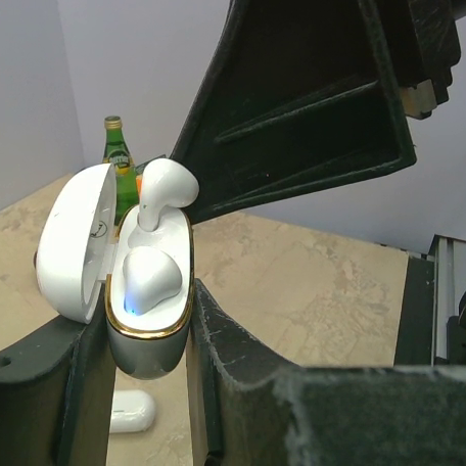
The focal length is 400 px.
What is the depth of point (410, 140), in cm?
10.2
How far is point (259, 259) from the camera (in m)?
0.609
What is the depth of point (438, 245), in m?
0.615
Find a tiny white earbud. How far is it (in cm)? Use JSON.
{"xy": [151, 274], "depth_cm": 9.7}
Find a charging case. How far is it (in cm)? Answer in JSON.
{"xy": [81, 251], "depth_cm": 9.1}
